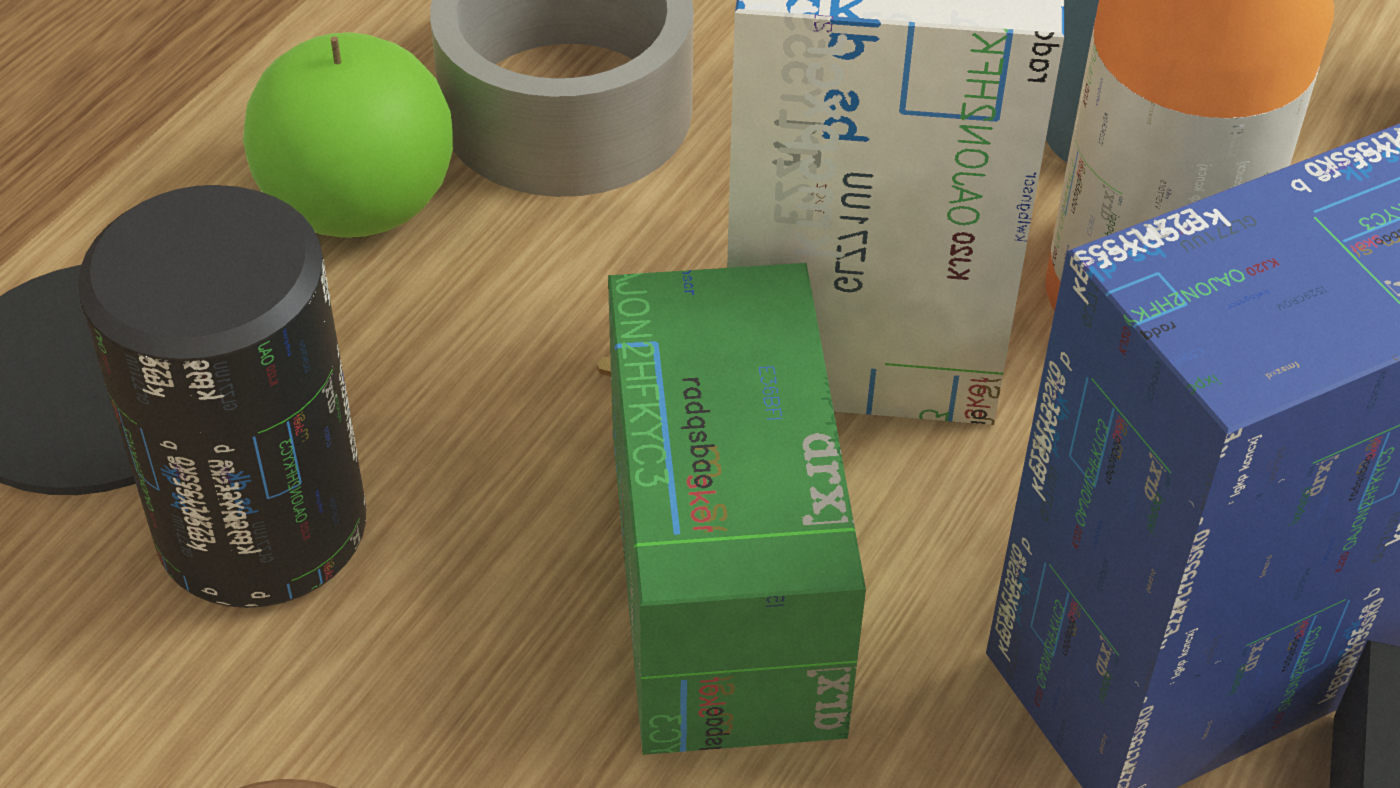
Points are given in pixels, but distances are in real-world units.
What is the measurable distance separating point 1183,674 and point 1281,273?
115 millimetres

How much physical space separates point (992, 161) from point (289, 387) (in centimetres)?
21.0

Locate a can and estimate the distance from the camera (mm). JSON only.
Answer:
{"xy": [228, 391], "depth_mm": 575}

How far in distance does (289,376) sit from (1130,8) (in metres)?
0.27

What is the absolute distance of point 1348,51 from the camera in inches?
32.72

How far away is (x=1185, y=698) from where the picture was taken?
572 mm

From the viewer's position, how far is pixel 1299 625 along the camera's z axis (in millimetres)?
574

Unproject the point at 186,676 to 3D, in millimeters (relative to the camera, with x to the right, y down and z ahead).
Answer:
(-154, 84, 637)

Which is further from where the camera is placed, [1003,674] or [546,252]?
[546,252]

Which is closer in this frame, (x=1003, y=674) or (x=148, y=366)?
(x=148, y=366)

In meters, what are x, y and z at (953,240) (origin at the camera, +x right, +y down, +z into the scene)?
(0.076, -0.046, 0.642)

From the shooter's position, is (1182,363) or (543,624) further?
(543,624)

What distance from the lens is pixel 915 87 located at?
598 mm

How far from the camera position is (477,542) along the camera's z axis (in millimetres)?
671

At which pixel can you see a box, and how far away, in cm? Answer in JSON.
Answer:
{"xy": [732, 510], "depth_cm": 58.4}

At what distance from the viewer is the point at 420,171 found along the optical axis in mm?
726

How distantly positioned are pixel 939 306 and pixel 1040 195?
0.430ft

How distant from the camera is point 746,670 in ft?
1.94

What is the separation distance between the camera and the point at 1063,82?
76.1 cm
